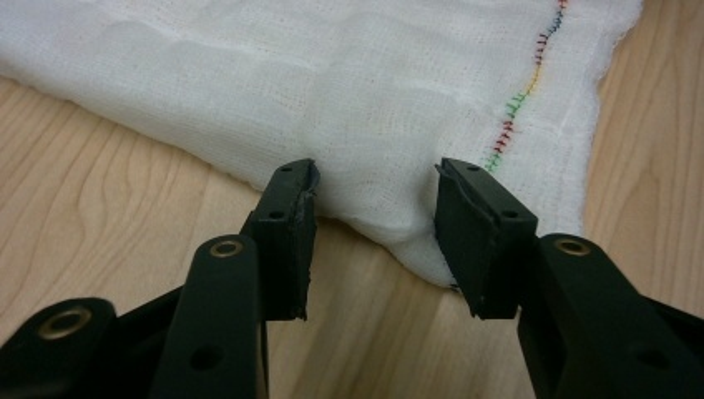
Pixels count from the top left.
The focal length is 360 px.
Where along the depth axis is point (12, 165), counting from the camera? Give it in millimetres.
Close to 116 millimetres.

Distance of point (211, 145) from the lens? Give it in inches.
Depth: 4.6 inches.

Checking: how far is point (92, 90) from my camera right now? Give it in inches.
I'd estimate 4.7 inches.

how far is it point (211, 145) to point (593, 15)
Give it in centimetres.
They're about 14.2 centimetres apart.

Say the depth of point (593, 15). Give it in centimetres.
That's 12.9 centimetres.

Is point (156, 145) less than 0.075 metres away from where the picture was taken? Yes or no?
No

